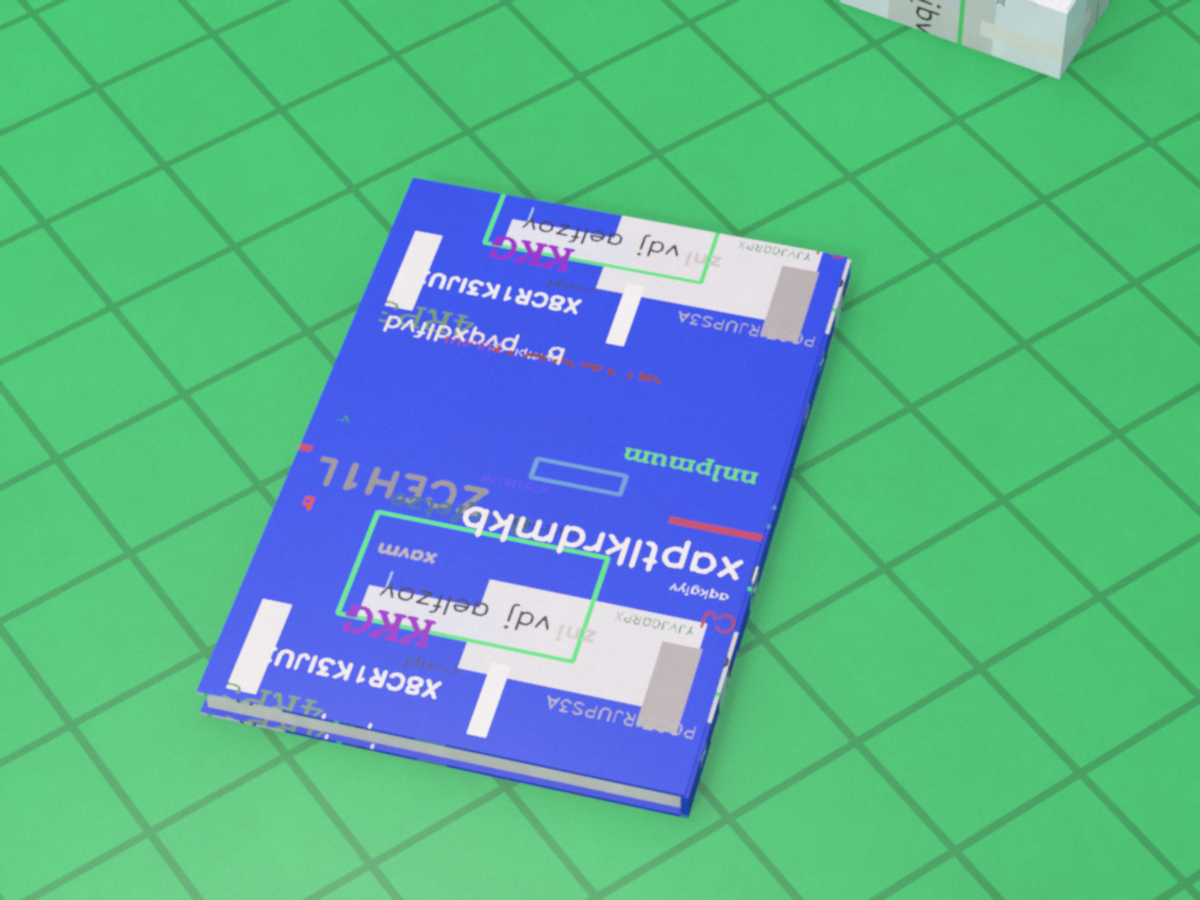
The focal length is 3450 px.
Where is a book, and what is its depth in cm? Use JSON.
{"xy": [535, 497], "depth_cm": 91.2}
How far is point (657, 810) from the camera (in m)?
0.859
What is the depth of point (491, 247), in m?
0.971
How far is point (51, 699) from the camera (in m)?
0.885
